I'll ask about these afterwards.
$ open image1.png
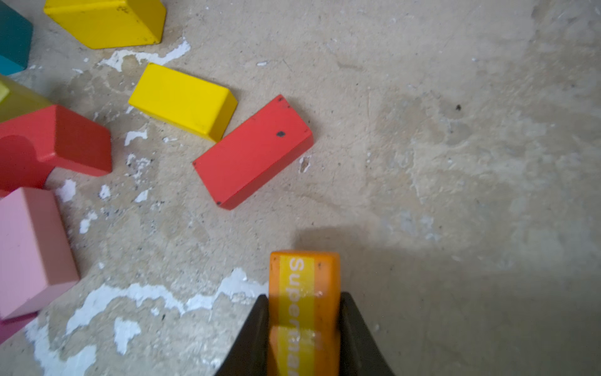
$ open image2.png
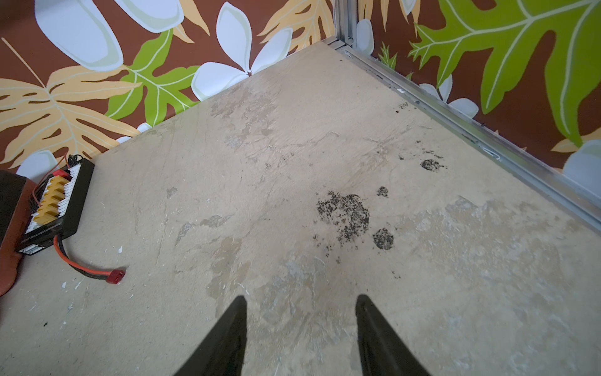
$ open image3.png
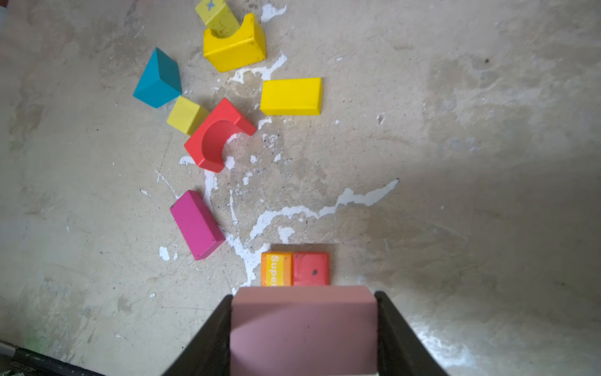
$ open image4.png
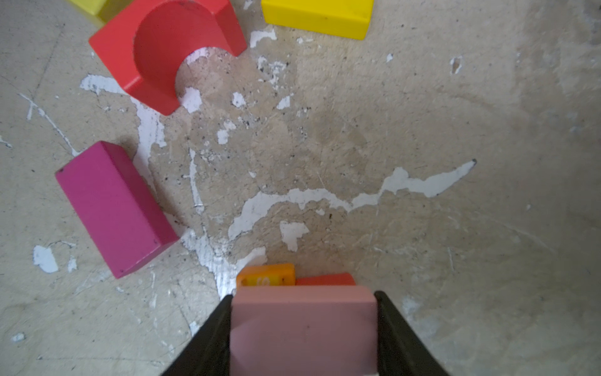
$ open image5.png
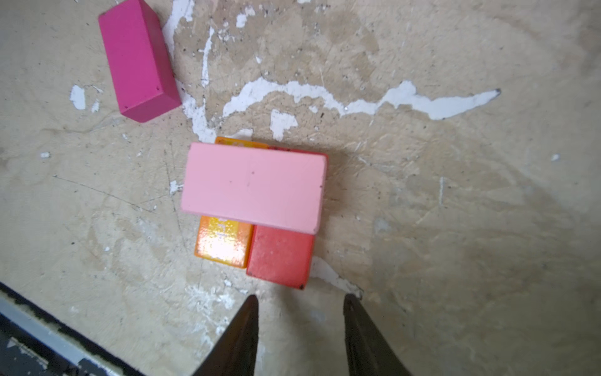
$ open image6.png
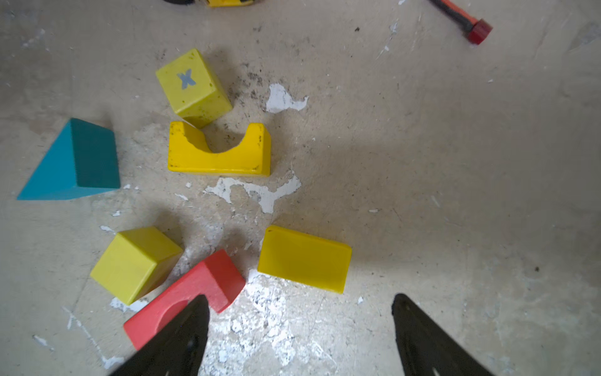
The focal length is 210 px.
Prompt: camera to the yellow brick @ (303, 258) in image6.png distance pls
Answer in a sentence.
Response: It's about 5.4 inches away.

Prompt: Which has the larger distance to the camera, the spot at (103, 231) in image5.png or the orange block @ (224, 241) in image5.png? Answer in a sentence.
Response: It's the spot at (103, 231) in image5.png.

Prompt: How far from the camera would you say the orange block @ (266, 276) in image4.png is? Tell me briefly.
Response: Around 4.1 inches.

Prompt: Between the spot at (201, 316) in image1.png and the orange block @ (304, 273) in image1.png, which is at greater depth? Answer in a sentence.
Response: The farther one is the spot at (201, 316) in image1.png.

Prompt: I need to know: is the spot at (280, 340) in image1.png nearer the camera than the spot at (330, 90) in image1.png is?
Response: Yes.

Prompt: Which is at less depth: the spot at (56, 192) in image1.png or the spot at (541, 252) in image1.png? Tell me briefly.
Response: Closer: the spot at (541, 252) in image1.png

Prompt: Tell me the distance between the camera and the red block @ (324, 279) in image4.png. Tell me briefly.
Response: Close to 4.5 inches.

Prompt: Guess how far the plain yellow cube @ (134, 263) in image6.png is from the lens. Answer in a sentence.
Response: That's 4.9 inches.

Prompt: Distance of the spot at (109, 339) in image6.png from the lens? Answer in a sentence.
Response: I'd say 6.0 inches.

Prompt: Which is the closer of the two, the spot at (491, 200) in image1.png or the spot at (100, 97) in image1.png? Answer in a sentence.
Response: The spot at (491, 200) in image1.png is closer to the camera.

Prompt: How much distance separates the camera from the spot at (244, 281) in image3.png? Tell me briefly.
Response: 7.9 inches from the camera.

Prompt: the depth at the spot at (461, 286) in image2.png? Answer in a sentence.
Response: Its depth is about 6.6 inches.

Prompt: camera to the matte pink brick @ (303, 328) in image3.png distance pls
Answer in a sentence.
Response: It's 3.0 inches away.

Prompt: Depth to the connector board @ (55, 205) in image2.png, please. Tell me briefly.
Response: About 12.1 inches from the camera.

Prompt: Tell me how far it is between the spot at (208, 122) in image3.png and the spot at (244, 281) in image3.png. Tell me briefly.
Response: About 5.7 inches apart.

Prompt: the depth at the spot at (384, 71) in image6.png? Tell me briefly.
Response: Estimated at 6.1 inches.

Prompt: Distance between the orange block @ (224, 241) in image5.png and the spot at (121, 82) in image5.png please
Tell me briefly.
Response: Close to 4.0 inches.

